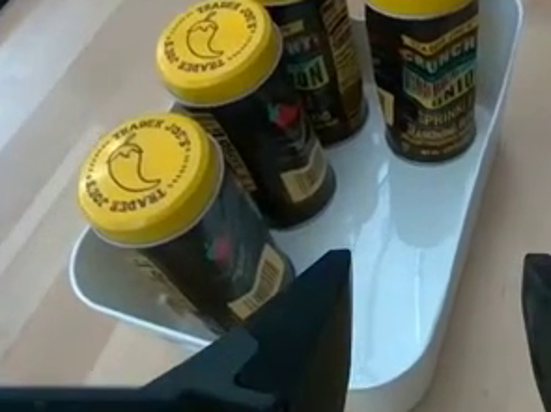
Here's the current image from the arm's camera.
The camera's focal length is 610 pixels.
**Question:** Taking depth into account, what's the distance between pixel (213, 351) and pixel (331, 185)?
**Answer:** 0.243 metres.

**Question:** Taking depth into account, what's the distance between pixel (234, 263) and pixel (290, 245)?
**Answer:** 0.072 metres.

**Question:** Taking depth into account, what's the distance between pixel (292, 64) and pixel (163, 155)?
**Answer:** 0.098 metres.

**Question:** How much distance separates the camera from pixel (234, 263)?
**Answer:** 0.237 metres.

